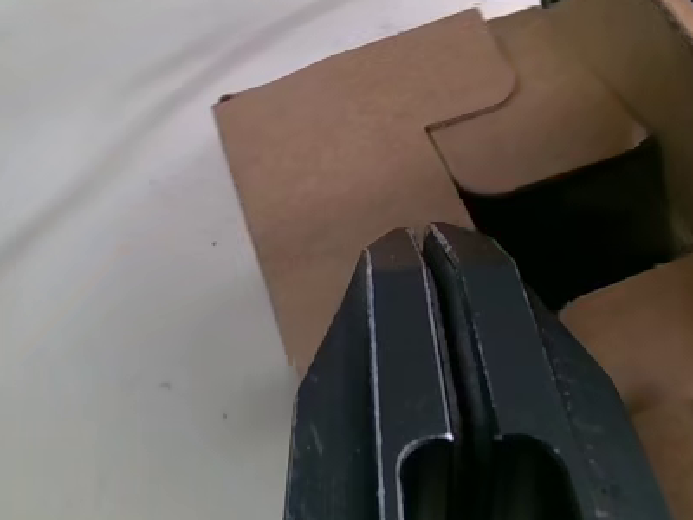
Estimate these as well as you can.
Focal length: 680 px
[request] Would you say the surface at column 116, row 134 is behind the surface at column 628, row 344, depth-wise, from the camera's view? Format: JSON
[reply] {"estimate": true}
[request] Of the surface at column 648, row 432 and the surface at column 271, row 278, which lies nearer to the camera? Format: JSON
[reply] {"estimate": "surface at column 648, row 432"}
[request] Tell me: the surface at column 466, row 425 or the surface at column 90, row 333, which is nearer the camera? Format: JSON
[reply] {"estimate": "surface at column 466, row 425"}
[request] Please report the distance between the lens and the surface at column 404, row 378. (Unit: m) Format: JSON
[reply] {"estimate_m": 0.065}
